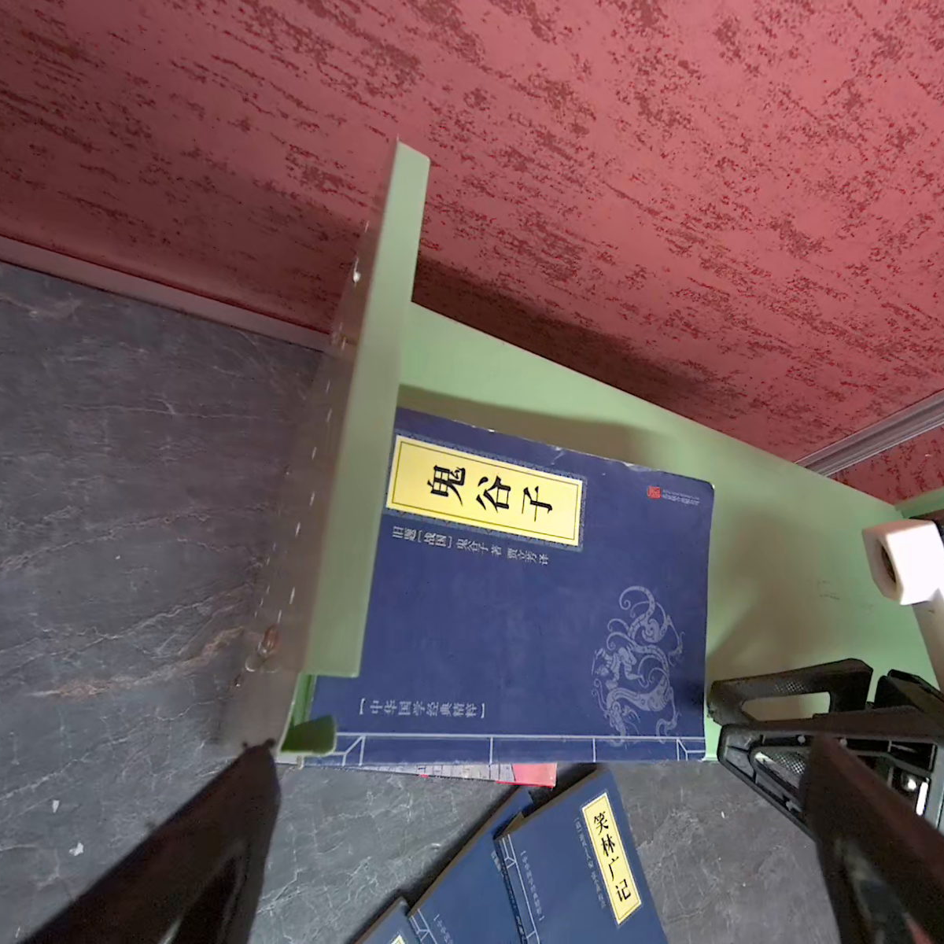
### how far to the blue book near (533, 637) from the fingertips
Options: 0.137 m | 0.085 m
0.137 m

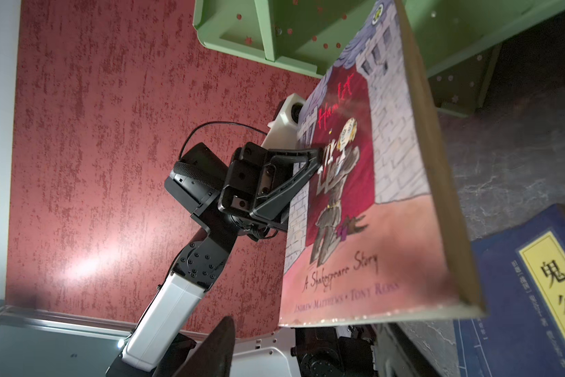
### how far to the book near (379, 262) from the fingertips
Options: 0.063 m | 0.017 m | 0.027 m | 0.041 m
0.041 m

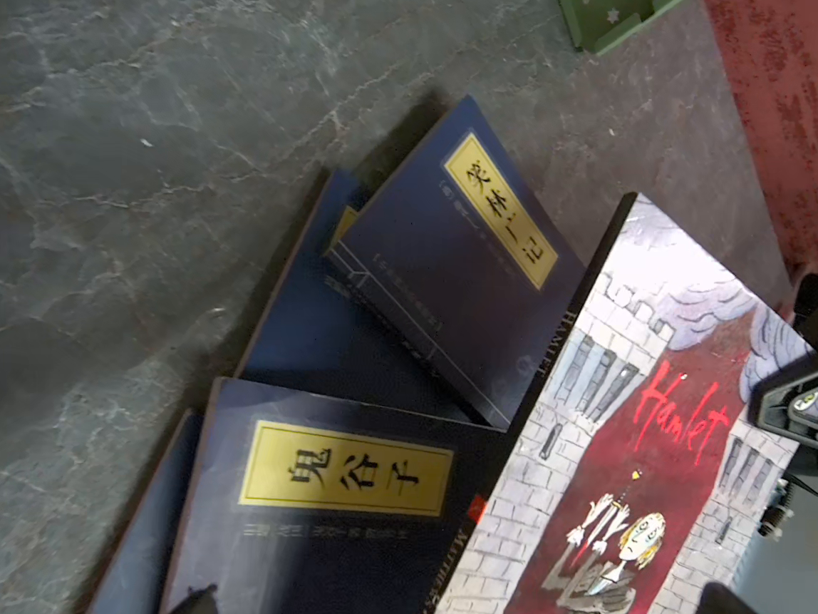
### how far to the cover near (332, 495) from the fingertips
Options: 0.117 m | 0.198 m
0.117 m

